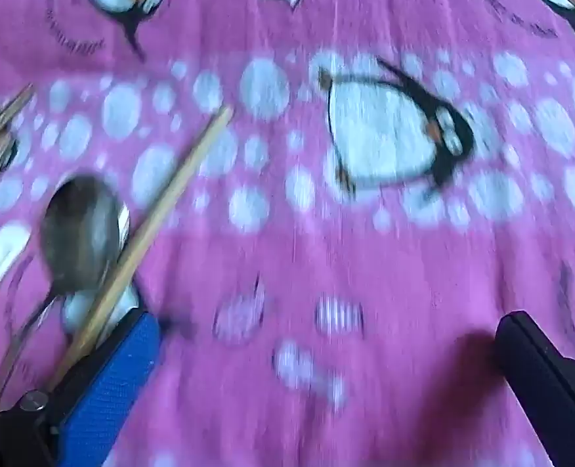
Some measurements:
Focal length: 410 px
Need to know the nearer one: point (510,461) or point (355,247).
Point (510,461).
Is point (52,74) in front of point (185,315), as seen from the camera? (Y/N)
N.
Compute the depth of point (210,305) in camera coordinates.
About 11.3 cm.
Guess how far point (90,303) is from the lens.
About 11.5 cm.
